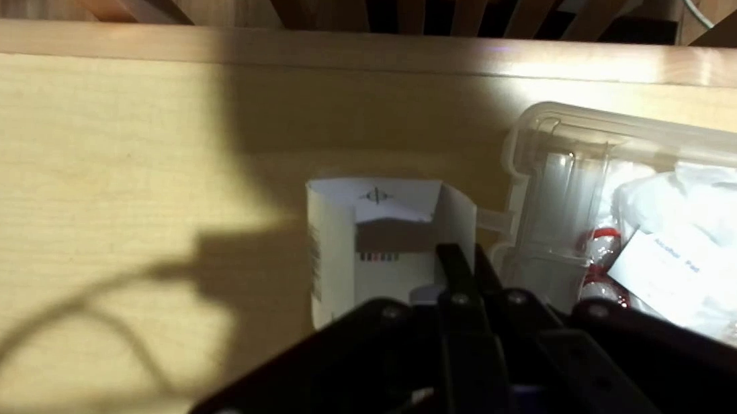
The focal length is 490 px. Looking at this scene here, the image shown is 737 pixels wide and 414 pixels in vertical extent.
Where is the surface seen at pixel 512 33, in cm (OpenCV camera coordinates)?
(11.9, -14.3, 41.2)

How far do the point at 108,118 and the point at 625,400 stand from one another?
32.4 cm

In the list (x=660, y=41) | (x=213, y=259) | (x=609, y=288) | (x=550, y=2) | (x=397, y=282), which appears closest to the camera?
(x=397, y=282)

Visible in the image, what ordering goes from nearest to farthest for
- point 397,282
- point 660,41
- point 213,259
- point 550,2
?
point 397,282
point 213,259
point 550,2
point 660,41

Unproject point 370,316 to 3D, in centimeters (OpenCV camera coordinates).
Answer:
(0.0, 2.6, 11.7)

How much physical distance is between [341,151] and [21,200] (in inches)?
8.33

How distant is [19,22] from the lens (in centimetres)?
31.9

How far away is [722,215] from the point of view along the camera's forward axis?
0.272 meters

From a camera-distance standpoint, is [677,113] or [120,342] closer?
[677,113]

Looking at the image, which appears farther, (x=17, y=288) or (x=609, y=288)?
(x=17, y=288)

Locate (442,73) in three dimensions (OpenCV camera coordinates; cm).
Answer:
(4.4, -8.0, 29.6)

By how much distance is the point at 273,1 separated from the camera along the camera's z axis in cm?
36.6

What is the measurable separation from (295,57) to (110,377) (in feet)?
0.786

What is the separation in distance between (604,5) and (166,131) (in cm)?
30.9

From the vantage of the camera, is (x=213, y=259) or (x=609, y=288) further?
(x=213, y=259)

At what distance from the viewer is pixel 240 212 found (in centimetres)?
31.0

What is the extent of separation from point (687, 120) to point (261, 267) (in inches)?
10.50

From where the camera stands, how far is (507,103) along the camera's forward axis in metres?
0.294

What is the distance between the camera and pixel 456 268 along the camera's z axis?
0.478 feet

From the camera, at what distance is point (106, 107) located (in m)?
0.314

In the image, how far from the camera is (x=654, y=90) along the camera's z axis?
28.6 centimetres

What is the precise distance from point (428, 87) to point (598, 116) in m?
0.100

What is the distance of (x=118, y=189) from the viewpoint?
31.5cm
